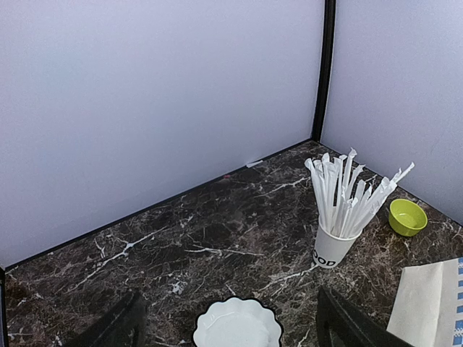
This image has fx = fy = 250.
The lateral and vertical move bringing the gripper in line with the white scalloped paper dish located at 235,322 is 0.013 m right and 0.290 m down.
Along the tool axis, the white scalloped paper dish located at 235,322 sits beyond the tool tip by 0.173 m.
